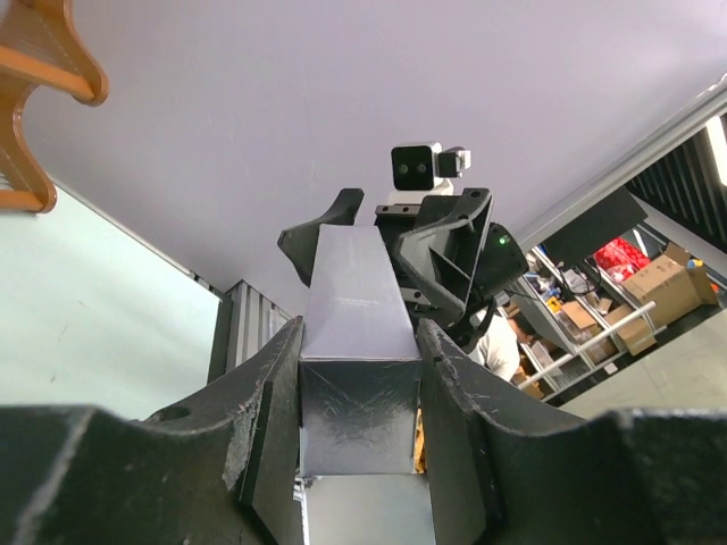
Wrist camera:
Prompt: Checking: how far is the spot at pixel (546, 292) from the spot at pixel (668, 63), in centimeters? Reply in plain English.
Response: Straight-line distance, the spot at pixel (546, 292) to the spot at pixel (668, 63): 379.2 centimeters.

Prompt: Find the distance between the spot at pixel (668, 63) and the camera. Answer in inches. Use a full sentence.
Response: The spot at pixel (668, 63) sits 27.6 inches from the camera.

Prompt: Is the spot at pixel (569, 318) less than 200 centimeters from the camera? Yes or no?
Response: No.

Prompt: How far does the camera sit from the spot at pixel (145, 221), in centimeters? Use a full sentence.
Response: The z-distance from the camera to the spot at pixel (145, 221) is 69.9 centimeters.

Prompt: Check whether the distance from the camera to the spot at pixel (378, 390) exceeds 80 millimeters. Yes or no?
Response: Yes.

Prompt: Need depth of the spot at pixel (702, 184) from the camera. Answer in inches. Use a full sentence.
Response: From the lens, the spot at pixel (702, 184) is about 141.6 inches away.

